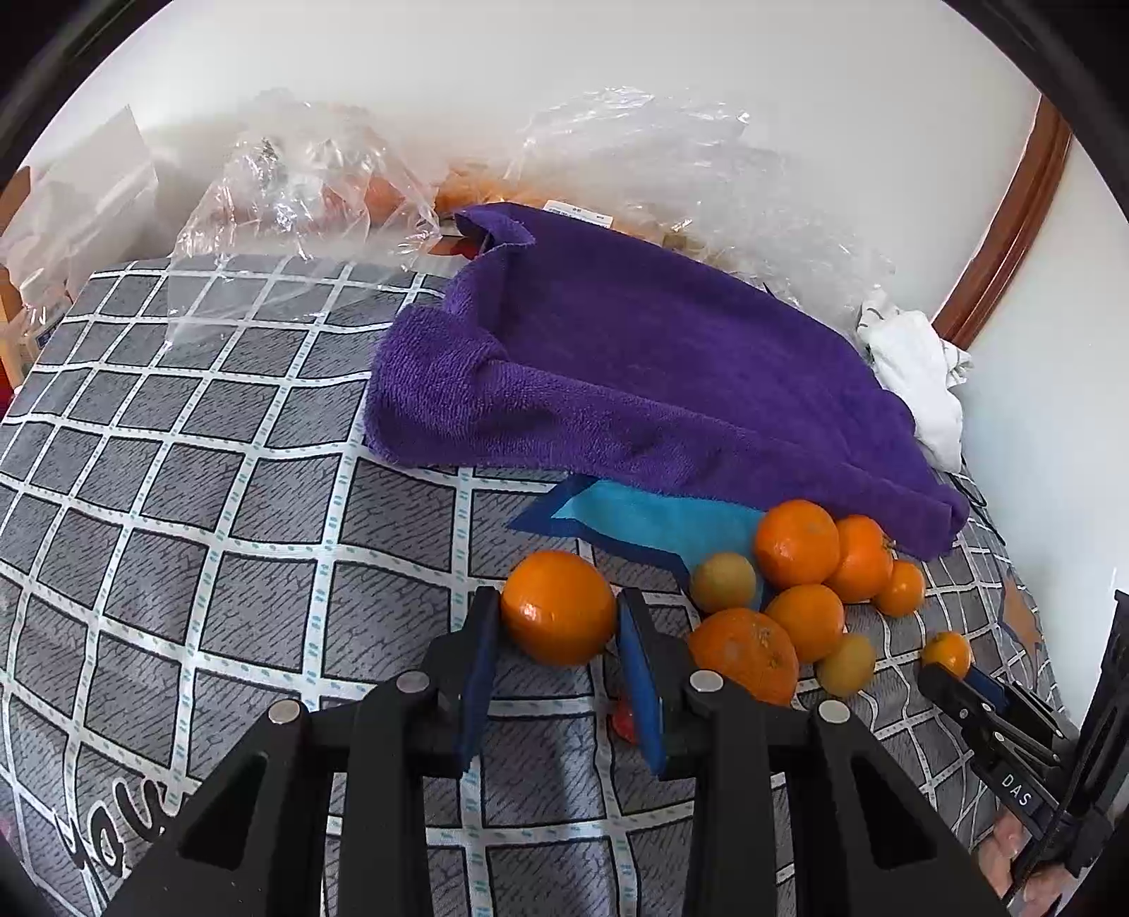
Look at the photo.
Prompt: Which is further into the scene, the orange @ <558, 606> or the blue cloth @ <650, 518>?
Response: The blue cloth.

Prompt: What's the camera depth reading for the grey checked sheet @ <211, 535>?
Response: 10.7 centimetres.

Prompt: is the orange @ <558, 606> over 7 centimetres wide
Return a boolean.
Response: False

